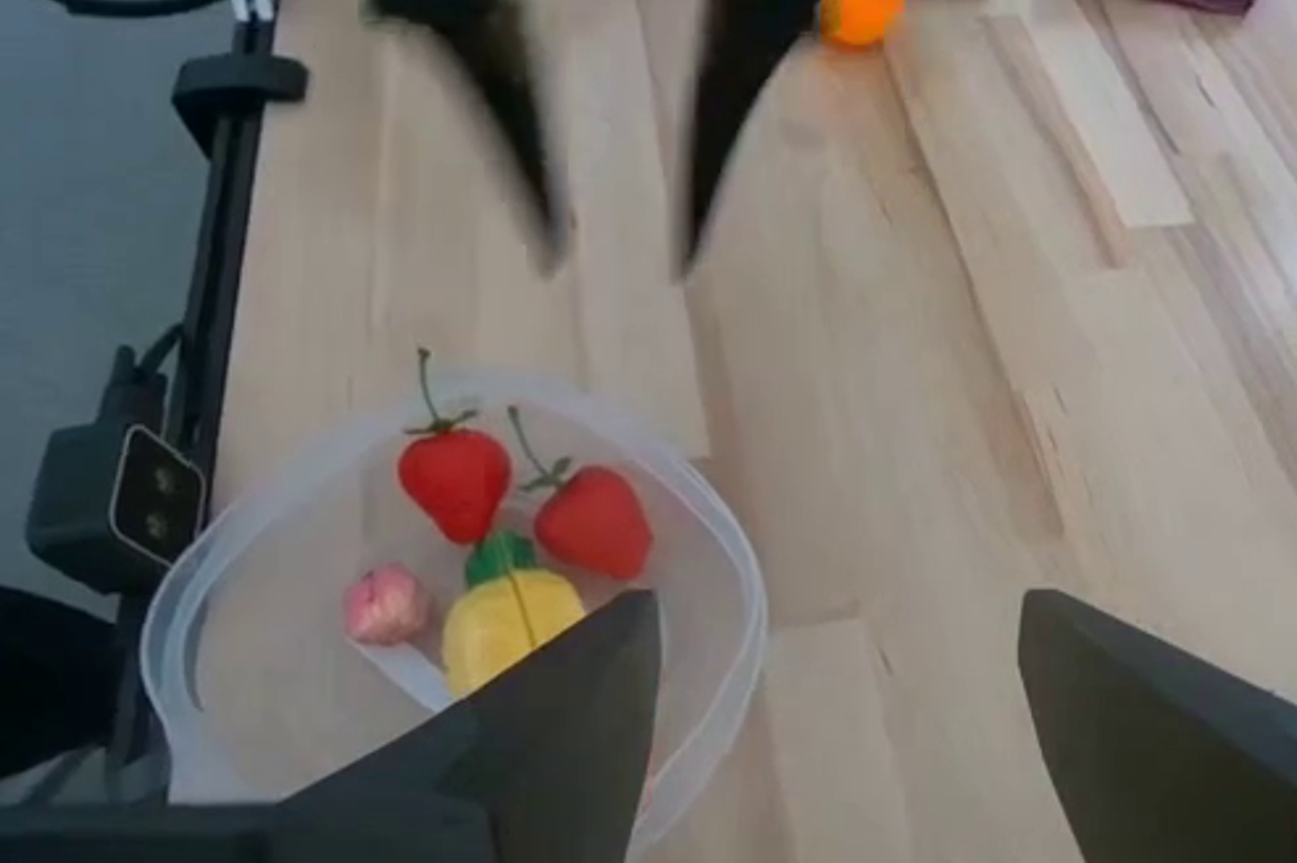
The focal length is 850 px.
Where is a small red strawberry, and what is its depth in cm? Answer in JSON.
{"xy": [453, 461], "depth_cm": 29.7}
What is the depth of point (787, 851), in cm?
29.1
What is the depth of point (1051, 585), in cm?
34.5
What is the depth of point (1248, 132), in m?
0.488
